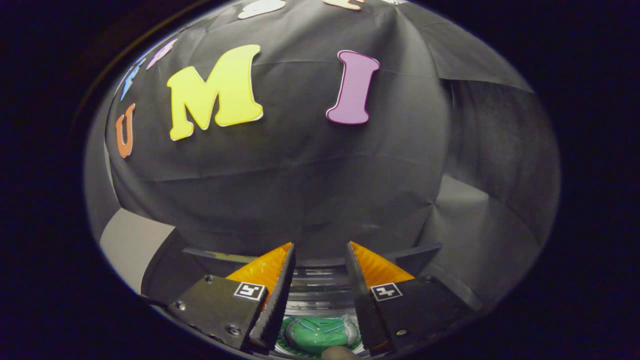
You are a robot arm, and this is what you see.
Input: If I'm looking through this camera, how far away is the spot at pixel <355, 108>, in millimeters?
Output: 432
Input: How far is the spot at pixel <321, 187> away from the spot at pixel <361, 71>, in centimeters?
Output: 46.7
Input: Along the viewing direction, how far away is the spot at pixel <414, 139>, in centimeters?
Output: 43.5
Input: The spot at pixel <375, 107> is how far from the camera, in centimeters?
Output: 43.4
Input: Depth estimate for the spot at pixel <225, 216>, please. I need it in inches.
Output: 21.9
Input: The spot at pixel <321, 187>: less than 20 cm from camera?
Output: No
